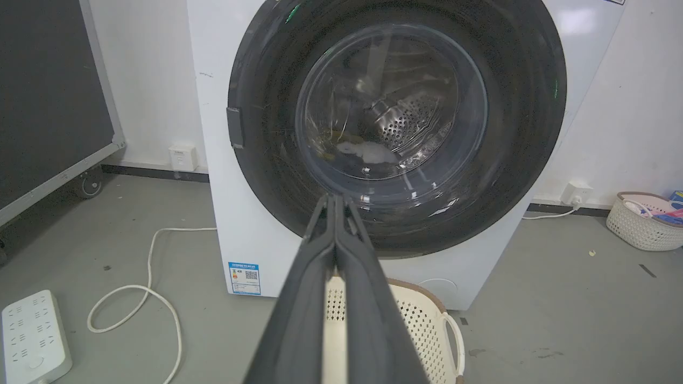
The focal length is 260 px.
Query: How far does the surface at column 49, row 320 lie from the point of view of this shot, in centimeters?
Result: About 54 cm
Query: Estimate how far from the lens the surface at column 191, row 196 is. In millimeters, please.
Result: About 1033 mm
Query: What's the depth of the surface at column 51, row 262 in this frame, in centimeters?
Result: About 70 cm
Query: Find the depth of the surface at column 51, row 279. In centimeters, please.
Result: About 65 cm
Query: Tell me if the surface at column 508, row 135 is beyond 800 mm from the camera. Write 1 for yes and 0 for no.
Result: 0
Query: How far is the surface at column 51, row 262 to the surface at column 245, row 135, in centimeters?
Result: About 79 cm
